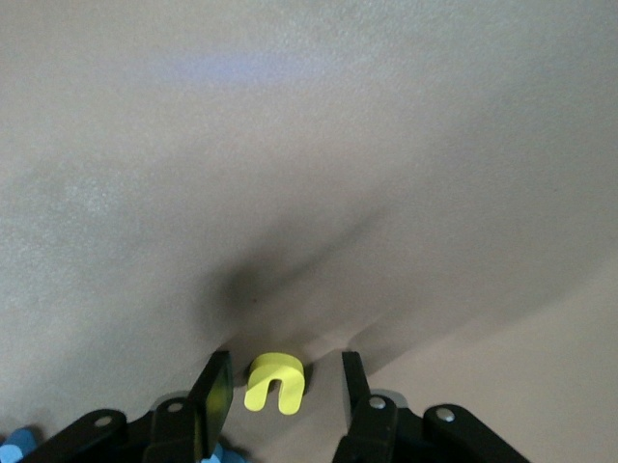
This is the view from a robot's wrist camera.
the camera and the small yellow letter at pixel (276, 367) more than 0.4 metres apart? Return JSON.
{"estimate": false}

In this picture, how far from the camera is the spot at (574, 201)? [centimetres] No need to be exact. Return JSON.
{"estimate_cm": 15}

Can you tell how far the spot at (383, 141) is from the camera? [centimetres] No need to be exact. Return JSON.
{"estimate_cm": 13}

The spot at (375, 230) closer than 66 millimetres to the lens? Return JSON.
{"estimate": false}

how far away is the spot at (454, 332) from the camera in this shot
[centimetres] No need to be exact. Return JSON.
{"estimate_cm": 16}

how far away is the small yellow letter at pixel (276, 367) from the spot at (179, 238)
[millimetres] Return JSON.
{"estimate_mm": 64}

